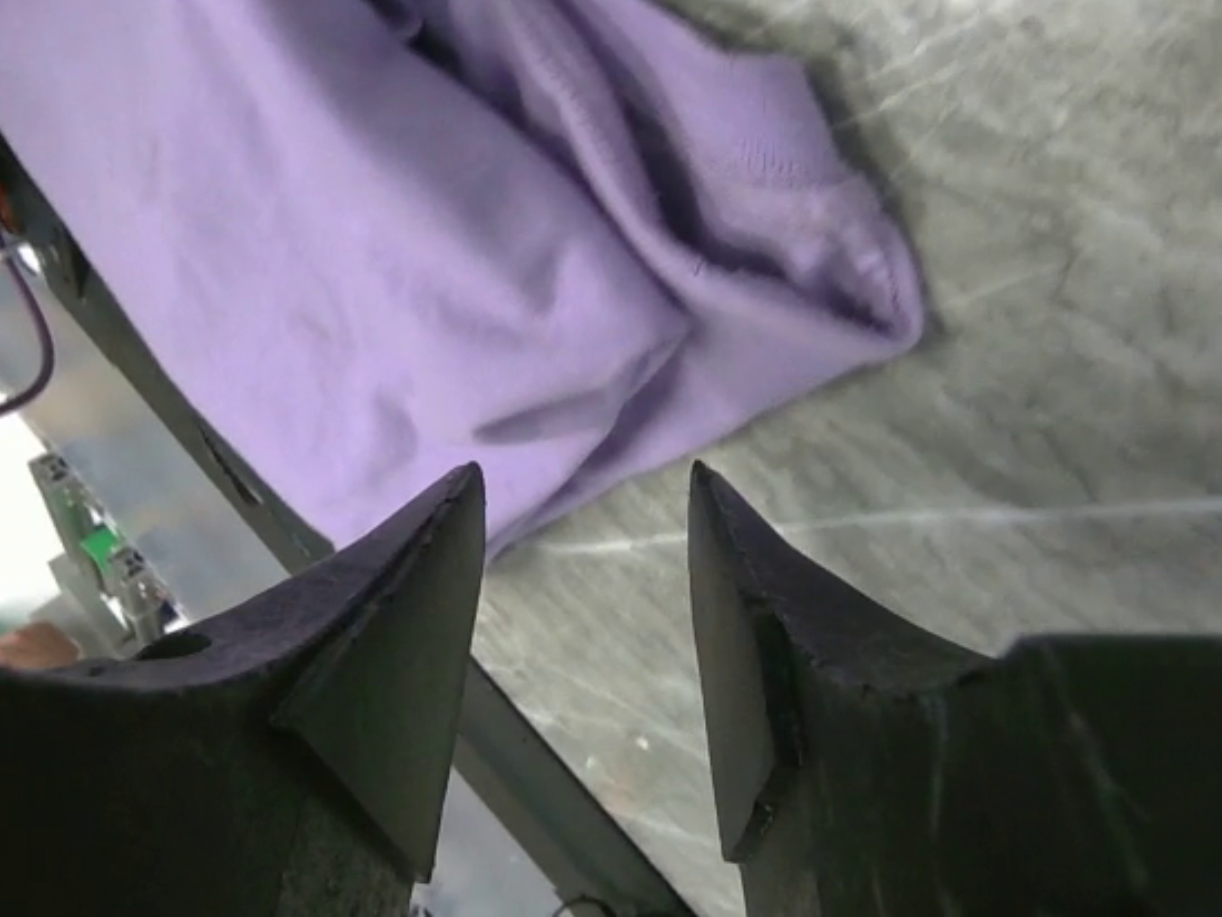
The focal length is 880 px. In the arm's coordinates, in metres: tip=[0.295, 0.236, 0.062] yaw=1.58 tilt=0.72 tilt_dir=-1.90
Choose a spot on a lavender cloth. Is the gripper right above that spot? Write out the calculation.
Lavender cloth: pixel (426, 199)
Spot straight below the gripper: (703, 389)
Offset right in the image ≈ -0.040 m
Offset up in the image ≈ 0.039 m
Image right, in the arm's axes = (cos(yaw), sin(yaw)) = (cos(1.58), sin(1.58)) = (-0.009, 1.000)
Image up, in the arm's axes = (-sin(yaw), cos(yaw)) = (-1.000, -0.009)
Move = offset right × image right + offset up × image up = -0.040 × (-0.009, 1.000) + 0.039 × (-1.000, -0.009) = (-0.039, -0.040) m
Goal = tip + move = (0.295, 0.236) + (-0.039, -0.040) = (0.256, 0.196) m
Length of the move = √((-0.039)² + (-0.040)²) = 0.056 m
Lined up (within 0.02 m)? 0.056 ≥ 0.02, so no
